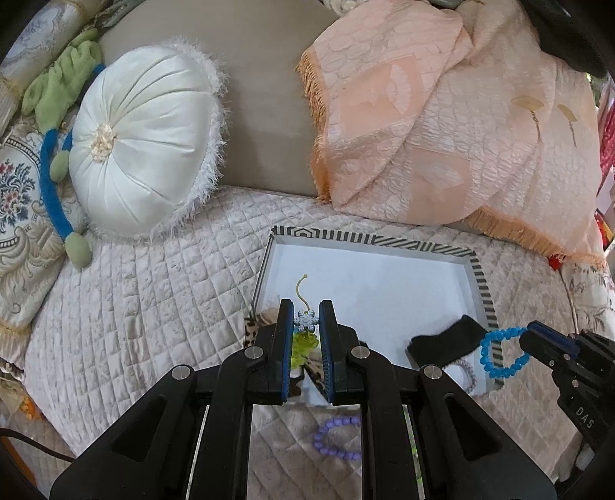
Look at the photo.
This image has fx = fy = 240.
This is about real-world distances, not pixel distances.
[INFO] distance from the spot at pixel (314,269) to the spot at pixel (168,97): 0.340 m
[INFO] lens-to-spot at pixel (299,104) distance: 0.343 m
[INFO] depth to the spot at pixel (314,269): 0.331 m
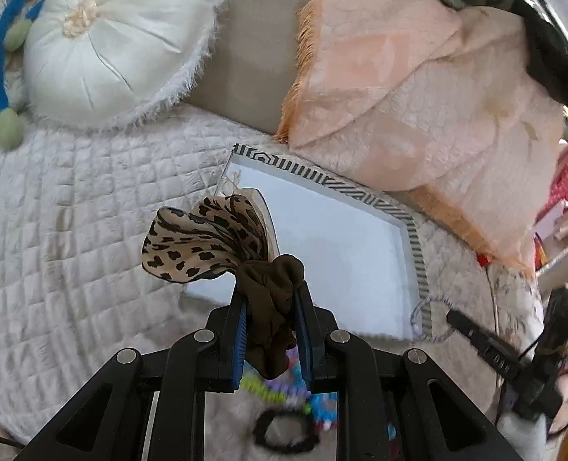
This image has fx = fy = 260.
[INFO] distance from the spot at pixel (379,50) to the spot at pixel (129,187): 0.419 m
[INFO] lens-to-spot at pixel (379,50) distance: 0.308 m
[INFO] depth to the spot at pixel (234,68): 0.395 m
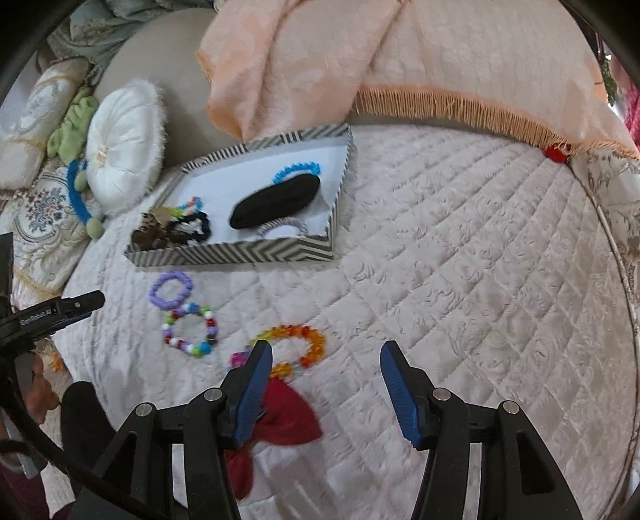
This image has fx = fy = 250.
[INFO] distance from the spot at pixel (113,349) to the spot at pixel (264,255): 0.254 m
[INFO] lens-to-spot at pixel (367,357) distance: 0.171 m
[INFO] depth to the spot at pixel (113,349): 0.237 m
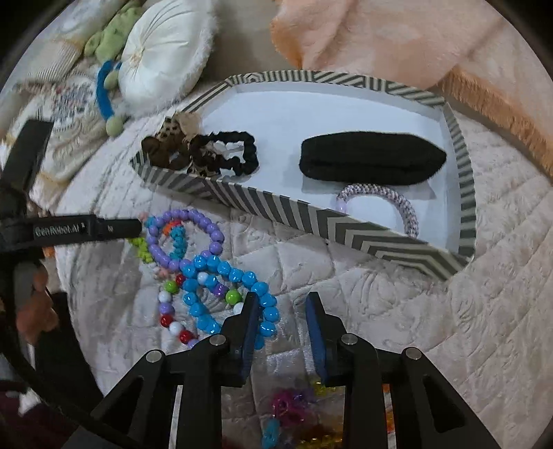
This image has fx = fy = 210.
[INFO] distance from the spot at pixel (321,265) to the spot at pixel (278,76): 0.286 m
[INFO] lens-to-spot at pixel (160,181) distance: 0.193 m
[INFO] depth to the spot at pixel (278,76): 0.244 m
